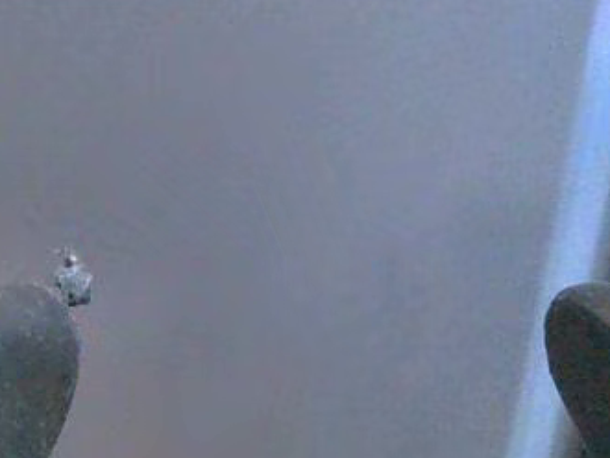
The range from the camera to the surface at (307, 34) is 234 mm.
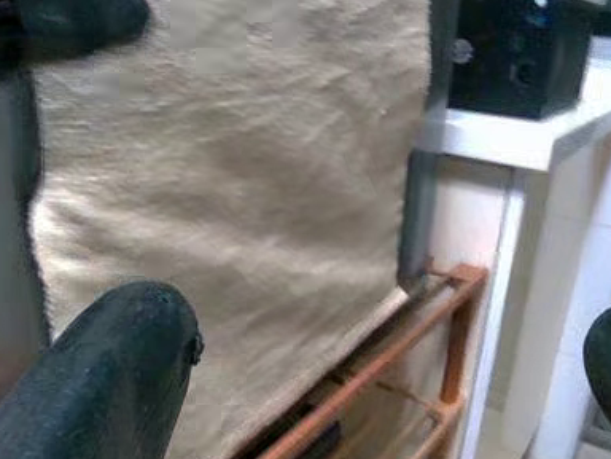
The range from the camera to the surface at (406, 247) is 543 mm.
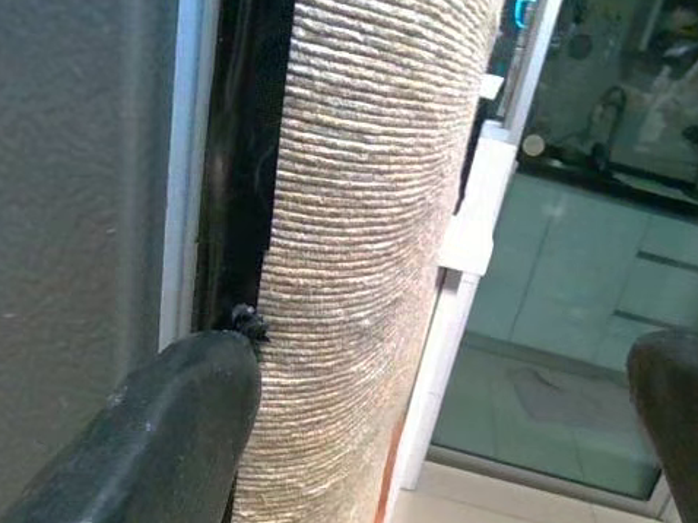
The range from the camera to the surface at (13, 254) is 110 mm.
